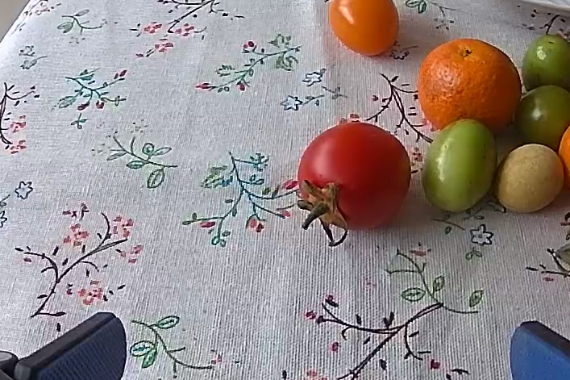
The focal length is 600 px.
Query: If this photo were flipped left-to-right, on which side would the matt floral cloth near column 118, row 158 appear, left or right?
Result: right
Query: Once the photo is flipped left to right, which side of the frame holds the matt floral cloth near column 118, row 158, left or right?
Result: right
